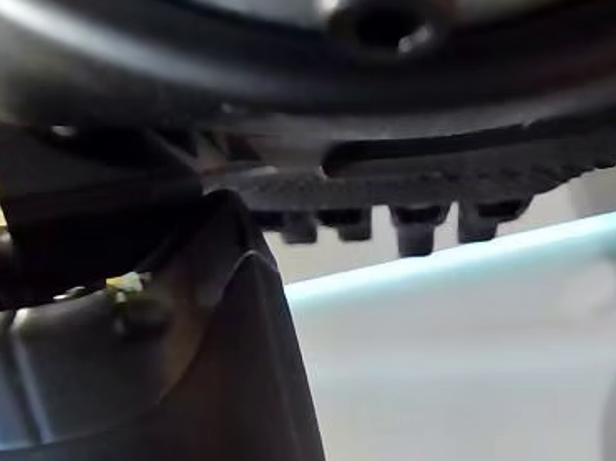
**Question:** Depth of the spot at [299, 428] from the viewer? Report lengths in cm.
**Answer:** 7.5 cm

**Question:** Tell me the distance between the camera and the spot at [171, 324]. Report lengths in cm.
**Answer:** 6.0 cm

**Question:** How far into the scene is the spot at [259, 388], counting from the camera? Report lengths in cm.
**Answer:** 6.9 cm

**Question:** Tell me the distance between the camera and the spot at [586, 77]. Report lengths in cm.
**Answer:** 6.0 cm

